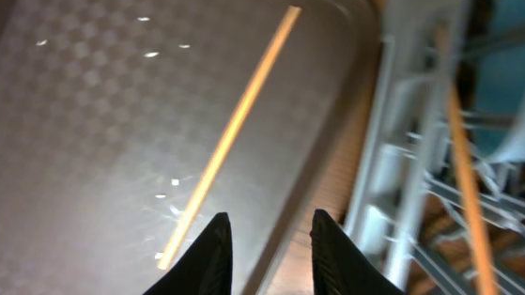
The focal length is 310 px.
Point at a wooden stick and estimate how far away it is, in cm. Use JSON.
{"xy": [266, 64], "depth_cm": 24.7}
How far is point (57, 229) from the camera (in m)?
0.258
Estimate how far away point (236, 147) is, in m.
0.250
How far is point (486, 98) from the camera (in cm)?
22.4
